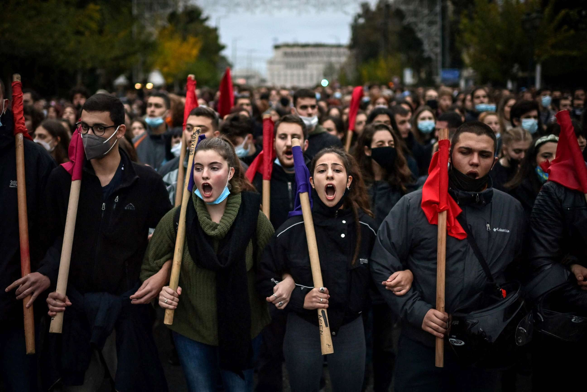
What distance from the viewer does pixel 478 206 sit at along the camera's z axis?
373cm

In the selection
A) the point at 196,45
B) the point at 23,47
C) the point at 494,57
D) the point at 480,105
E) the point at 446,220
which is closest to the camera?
the point at 446,220

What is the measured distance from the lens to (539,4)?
1992 cm

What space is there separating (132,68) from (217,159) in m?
35.1

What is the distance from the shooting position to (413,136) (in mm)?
8172

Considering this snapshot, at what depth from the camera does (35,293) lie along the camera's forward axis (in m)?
3.91

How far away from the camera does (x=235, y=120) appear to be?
6.40m

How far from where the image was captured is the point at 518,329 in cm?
345

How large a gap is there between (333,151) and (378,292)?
93 centimetres

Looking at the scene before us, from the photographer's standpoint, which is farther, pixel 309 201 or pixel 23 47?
pixel 23 47

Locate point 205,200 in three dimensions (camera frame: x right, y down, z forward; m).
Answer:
(-0.51, 0.03, 3.84)

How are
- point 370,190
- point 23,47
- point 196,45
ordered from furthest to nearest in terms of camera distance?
1. point 196,45
2. point 23,47
3. point 370,190

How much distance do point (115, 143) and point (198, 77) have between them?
42148mm

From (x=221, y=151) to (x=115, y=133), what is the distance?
27.2 inches

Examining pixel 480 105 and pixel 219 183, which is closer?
pixel 219 183

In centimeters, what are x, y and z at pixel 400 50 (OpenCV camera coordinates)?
(844, -1146, 5169)

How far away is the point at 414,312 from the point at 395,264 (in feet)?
0.96

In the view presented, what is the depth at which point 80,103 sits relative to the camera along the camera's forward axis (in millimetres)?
11938

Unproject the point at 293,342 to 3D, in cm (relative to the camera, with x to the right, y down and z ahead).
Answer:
(0, 87, 390)

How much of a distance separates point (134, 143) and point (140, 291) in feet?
15.7

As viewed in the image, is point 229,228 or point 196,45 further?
point 196,45

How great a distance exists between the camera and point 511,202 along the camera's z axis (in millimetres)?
3805

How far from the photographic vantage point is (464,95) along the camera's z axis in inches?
525
